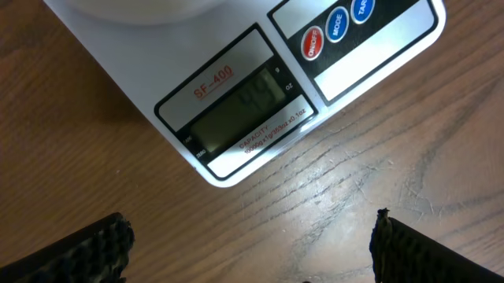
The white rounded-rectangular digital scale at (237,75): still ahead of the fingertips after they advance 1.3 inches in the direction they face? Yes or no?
Yes
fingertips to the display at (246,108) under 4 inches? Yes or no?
Yes
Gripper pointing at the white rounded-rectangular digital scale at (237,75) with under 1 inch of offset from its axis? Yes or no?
No
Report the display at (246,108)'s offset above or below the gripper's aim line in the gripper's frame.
Up: 1.1 inches
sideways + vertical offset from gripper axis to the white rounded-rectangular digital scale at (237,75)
Left: 0.3 inches, then up: 1.8 inches
